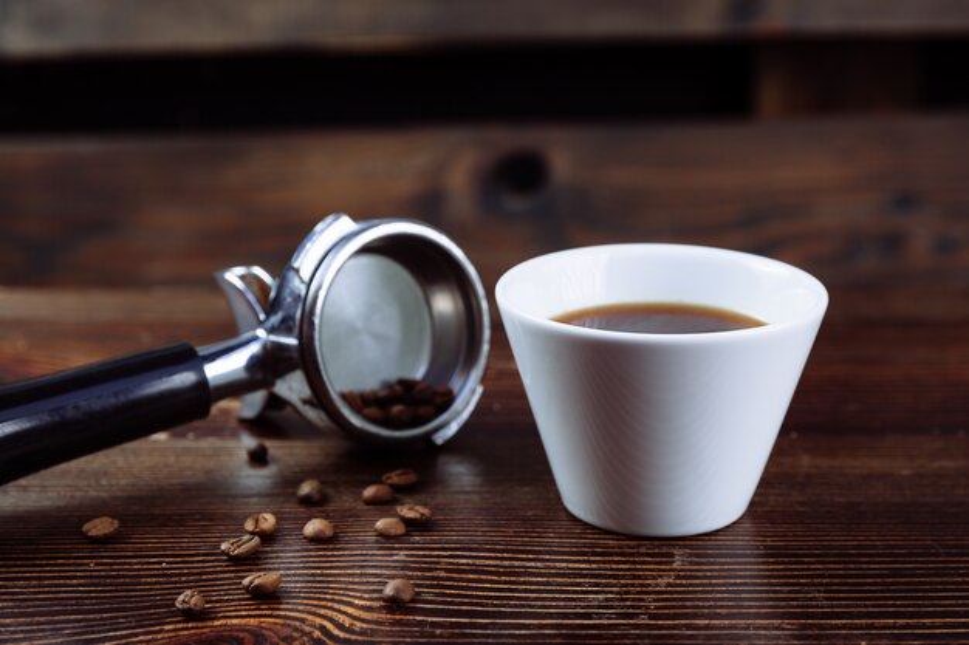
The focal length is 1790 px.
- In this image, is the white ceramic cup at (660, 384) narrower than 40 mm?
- no
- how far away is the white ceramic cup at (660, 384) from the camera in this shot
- The white ceramic cup at (660, 384) appears at a camera distance of 472 mm.
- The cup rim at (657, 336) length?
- Tip to tip, the cup rim at (657, 336) measures about 90 mm.
